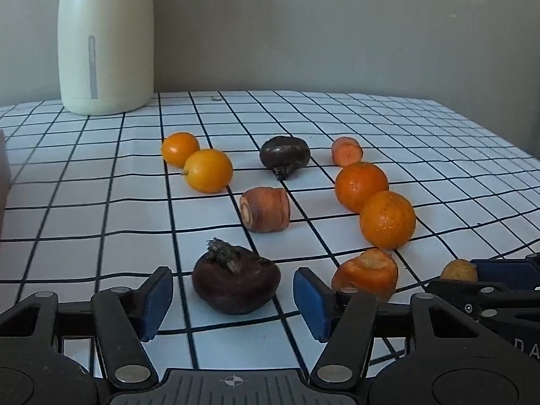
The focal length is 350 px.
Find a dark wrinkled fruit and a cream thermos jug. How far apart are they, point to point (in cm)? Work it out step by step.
Dark wrinkled fruit: at (284, 155), depth ~ 28.3 cm
Cream thermos jug: at (105, 7), depth ~ 34.7 cm
Offset in the image plane ~ 27.0 cm
Depth offset = 34.7 - 28.3 = 6.4 cm
Total distance = sqrt(offset in the image plane**2 + depth offset**2) = sqrt(27.0**2 + 6.4**2) = 27.7 cm
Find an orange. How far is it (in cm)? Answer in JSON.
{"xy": [386, 217], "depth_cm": 20.2}
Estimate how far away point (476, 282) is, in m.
0.138
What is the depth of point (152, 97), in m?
0.489
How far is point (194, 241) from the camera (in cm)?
21.5
